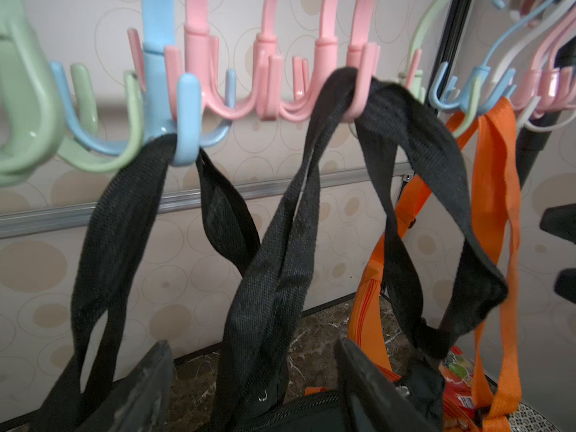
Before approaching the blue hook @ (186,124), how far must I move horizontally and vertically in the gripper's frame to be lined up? 1.1 in to the left, then 2.9 in up
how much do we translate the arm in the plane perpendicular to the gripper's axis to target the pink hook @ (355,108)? 2.0 in to the right, then 3.1 in up
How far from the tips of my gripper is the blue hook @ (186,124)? ~3.6 in
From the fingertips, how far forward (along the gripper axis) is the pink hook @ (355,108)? ~2.7 in
